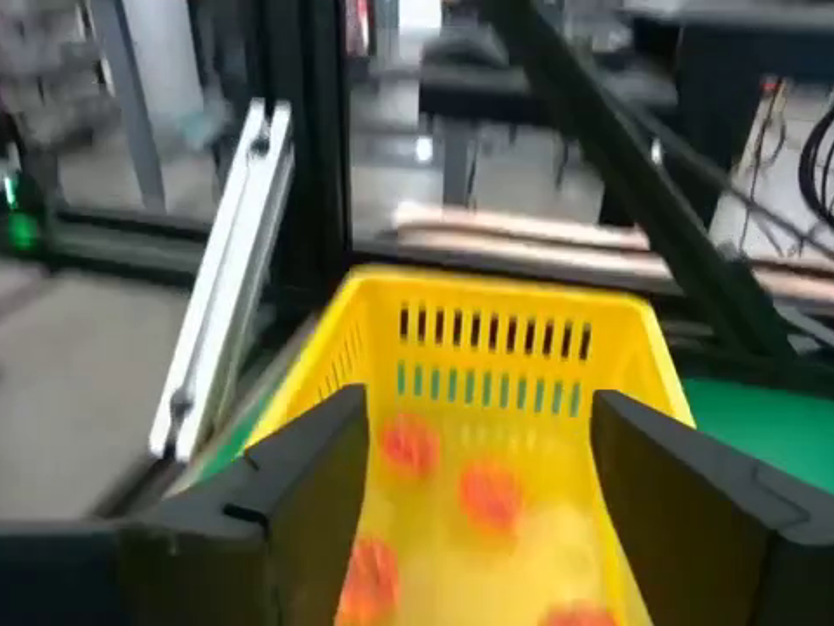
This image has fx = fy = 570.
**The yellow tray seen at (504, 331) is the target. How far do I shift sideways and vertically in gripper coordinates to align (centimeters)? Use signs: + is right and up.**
1.6, -2.4

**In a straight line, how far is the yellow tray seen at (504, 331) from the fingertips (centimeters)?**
10.3

